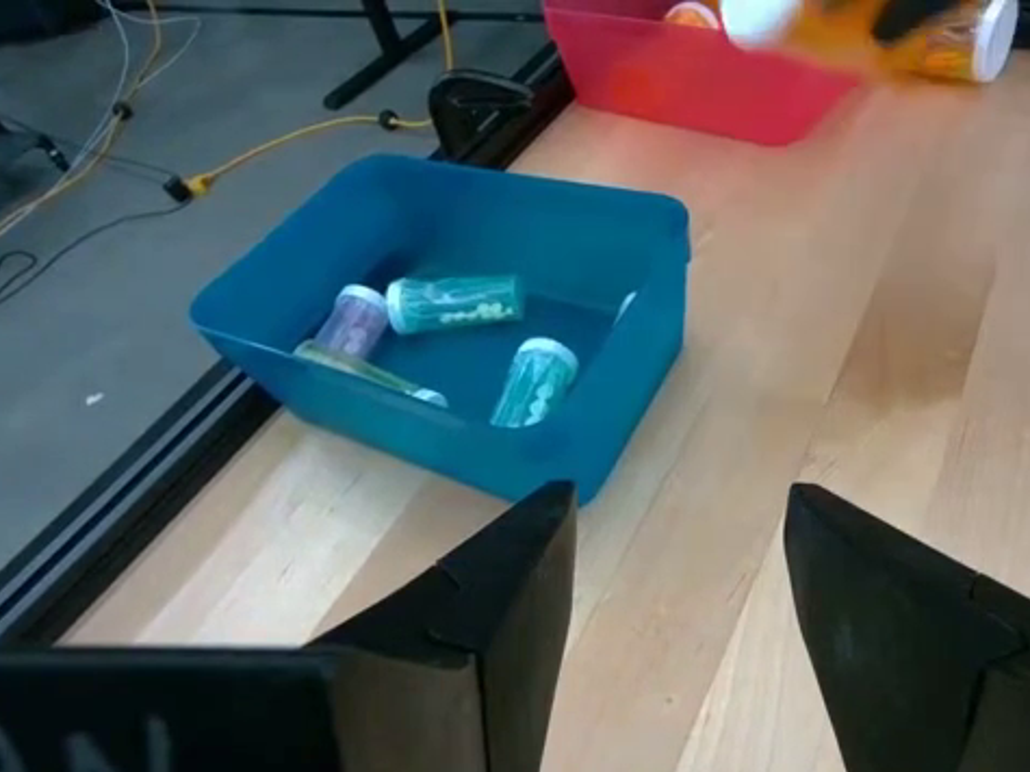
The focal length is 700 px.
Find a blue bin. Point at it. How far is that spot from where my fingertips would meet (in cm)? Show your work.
Where the fingertips would meet: pixel (685, 520), depth ≈ 11.0 cm
Blue bin: pixel (462, 345), depth ≈ 34.7 cm
Ahead = object depth − fingertip depth = 34.7 − 11.0 = 23.7 cm
Right of the fingertips ≈ -8.8 cm
Down from the fingertips ≈ -4.4 cm
Total distance = √(ahead² + right² + down²) = √(23.7² + (-8.8)² + (-4.4)²) = 25.7 cm
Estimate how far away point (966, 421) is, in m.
0.272
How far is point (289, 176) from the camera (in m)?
2.384
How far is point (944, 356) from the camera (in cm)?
29.5
